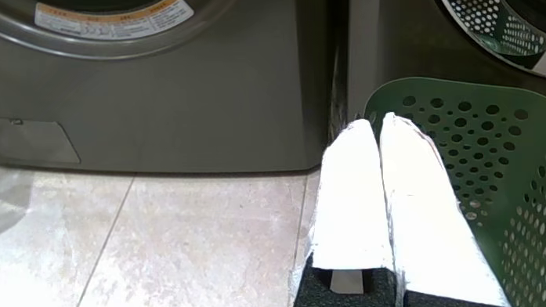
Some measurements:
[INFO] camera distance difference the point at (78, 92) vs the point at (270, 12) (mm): 147
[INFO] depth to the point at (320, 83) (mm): 837
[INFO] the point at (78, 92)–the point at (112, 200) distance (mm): 227
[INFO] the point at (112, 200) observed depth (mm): 999
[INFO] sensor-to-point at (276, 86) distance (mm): 827
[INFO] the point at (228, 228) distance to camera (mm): 930
